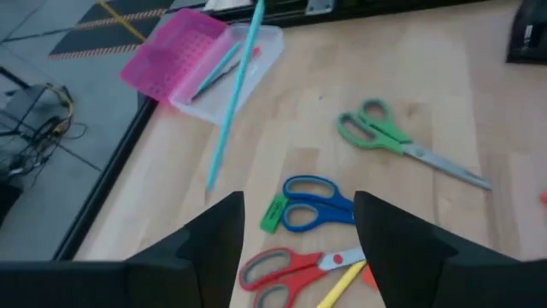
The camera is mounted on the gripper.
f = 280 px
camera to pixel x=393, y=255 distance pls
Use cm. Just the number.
7.8
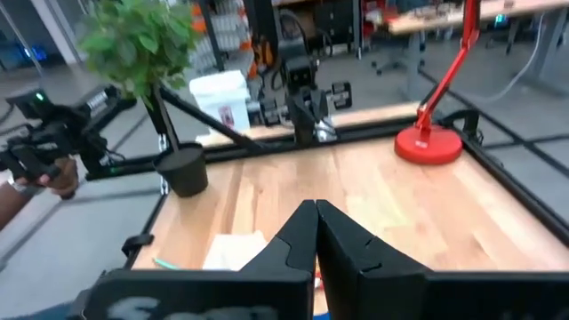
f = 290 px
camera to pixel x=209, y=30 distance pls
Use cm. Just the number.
252.3
